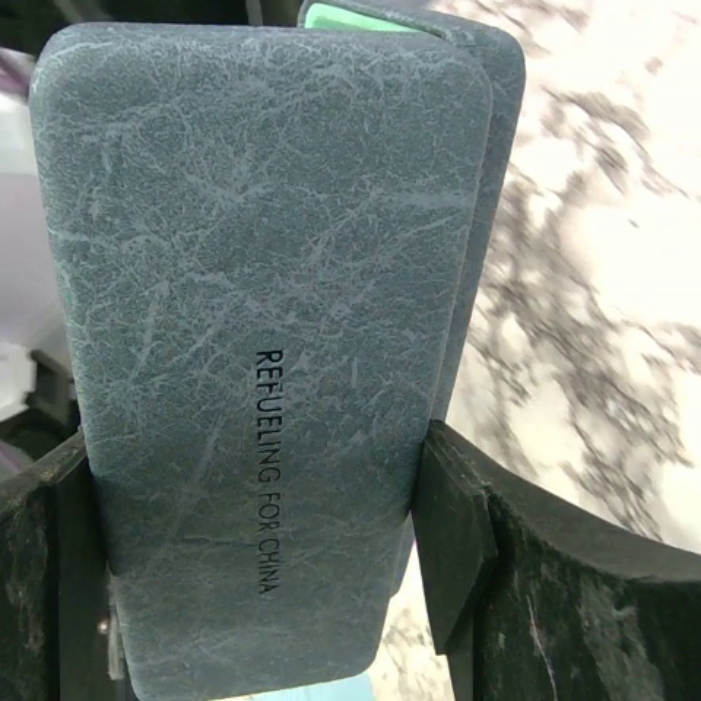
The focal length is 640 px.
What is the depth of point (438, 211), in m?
0.095
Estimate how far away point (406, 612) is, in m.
0.417
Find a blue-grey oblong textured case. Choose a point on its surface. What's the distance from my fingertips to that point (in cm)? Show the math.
Where the fingertips would meet: pixel (267, 432), depth ≈ 14.9 cm
Blue-grey oblong textured case: pixel (259, 154), depth ≈ 8.4 cm
Ahead = object depth - fingertip depth = 8.4 - 14.9 = -6.5 cm
Right of the fingertips ≈ 0.2 cm
Down from the fingertips ≈ -4.5 cm
Total distance = sqrt(ahead^2 + right^2 + down^2) = sqrt((-6.5)^2 + 0.2^2 + (-4.5)^2) = 7.9 cm
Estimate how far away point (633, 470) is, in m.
0.362
